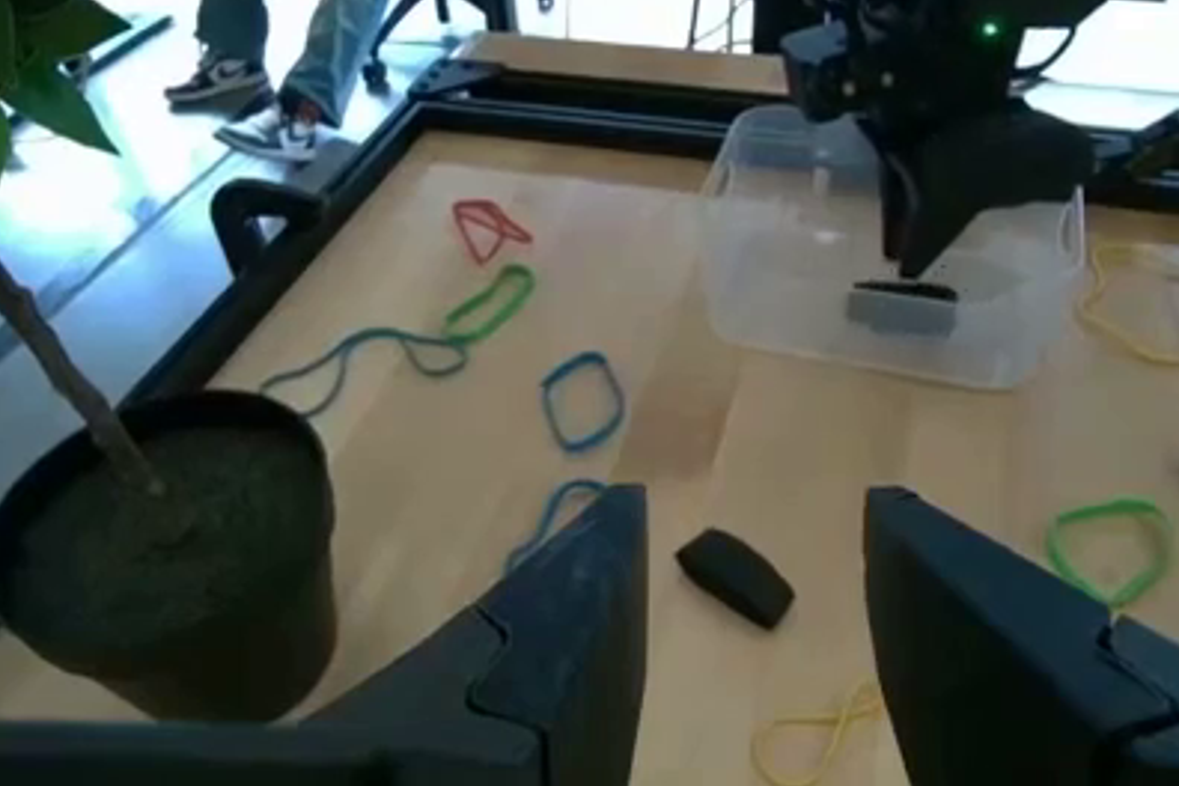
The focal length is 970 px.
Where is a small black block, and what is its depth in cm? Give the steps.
Location: (721, 561)
Endpoints: (688, 542), (787, 608)
Apparent span = sqrt((787 - 688)^2 + (608 - 542)^2) = 119 px
Real span: about 5.1 cm
Depth = focal length * real span / apparent span = 970 * 5.1 / 119 = 41.6 cm
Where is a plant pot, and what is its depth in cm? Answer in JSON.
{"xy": [165, 590], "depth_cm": 33.7}
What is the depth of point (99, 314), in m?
2.006
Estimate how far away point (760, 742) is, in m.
0.375
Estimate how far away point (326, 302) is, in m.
0.590
